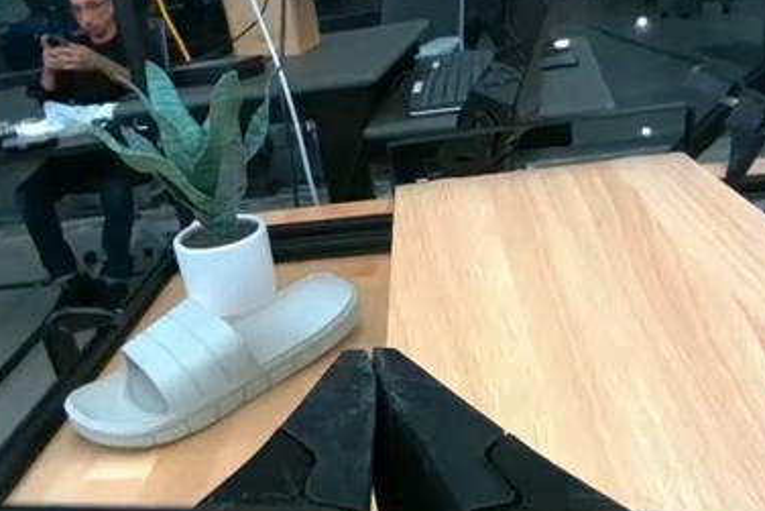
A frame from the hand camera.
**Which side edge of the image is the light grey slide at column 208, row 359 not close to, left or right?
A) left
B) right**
B)

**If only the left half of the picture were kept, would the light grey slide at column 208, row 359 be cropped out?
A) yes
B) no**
B)

